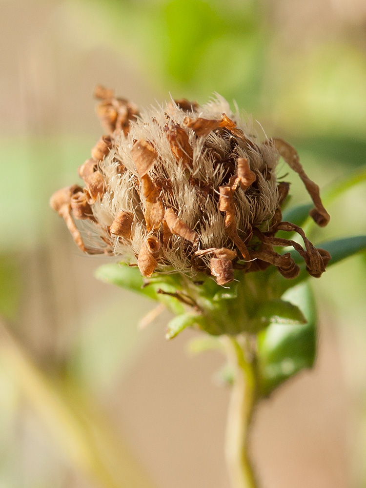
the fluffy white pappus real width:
12 mm
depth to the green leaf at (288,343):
61 mm
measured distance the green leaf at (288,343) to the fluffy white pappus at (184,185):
19 mm
